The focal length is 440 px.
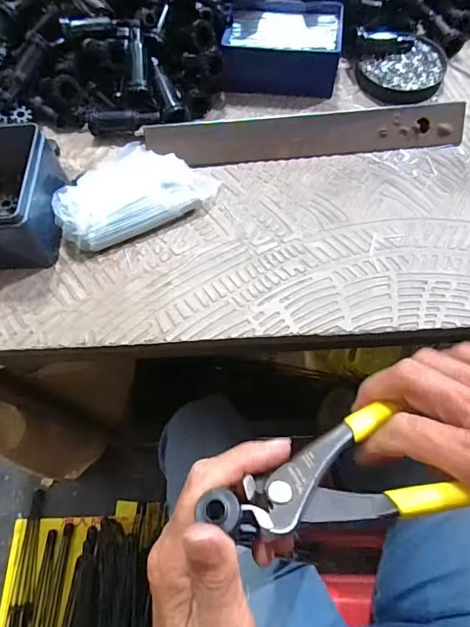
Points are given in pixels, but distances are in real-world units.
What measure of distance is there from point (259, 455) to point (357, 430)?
0.05 meters

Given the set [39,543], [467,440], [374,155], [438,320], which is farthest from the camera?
[39,543]

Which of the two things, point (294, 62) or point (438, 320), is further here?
point (294, 62)

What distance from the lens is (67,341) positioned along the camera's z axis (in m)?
0.33

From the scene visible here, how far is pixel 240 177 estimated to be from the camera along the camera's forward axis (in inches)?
15.37

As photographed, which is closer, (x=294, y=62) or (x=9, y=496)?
(x=294, y=62)

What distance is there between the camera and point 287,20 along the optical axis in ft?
1.42

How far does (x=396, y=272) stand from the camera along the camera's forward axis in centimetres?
34.4

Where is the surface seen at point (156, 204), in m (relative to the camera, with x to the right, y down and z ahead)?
(-0.063, -0.088, 0.355)

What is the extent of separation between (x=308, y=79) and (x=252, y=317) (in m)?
0.25

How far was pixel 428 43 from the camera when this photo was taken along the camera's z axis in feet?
1.42

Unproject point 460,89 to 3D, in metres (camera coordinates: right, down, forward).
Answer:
(0.223, -0.221, 0.428)

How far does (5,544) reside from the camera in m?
1.00

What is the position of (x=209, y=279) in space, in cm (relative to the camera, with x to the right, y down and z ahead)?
(-2.0, -2.7, 35.0)

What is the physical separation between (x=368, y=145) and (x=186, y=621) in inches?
14.96

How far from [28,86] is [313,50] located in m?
0.27

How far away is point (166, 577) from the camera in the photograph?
0.631ft

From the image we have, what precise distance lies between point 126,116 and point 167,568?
1.197 ft

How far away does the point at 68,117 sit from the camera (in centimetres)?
41.6

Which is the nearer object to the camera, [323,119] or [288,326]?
[288,326]

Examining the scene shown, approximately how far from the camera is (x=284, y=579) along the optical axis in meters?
0.44

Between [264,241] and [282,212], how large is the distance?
0.03 m

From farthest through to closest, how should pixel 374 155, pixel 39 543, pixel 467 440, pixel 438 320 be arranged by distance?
pixel 39 543 → pixel 374 155 → pixel 438 320 → pixel 467 440
